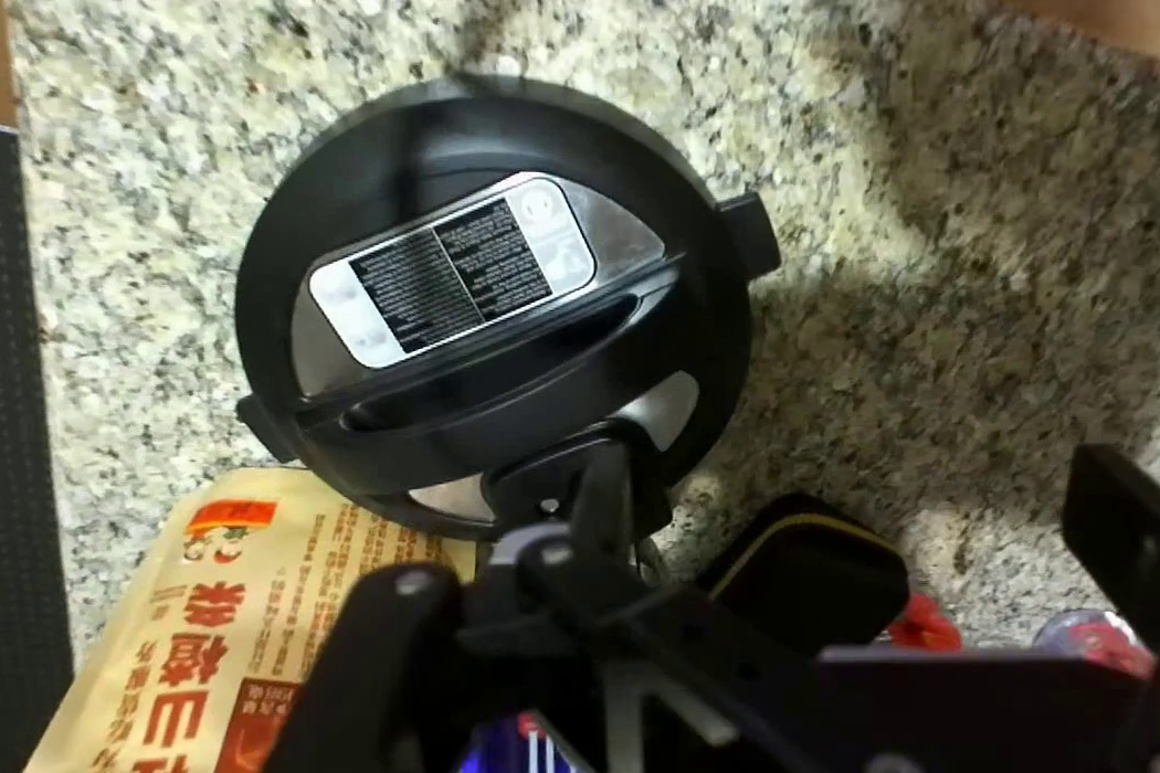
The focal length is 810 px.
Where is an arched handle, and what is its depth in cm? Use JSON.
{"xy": [518, 436], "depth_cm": 31.4}
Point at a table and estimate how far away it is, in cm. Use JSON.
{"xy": [873, 143], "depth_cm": 36.5}
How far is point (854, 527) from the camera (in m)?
0.457
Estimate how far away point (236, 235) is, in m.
0.341
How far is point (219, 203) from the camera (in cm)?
33.3
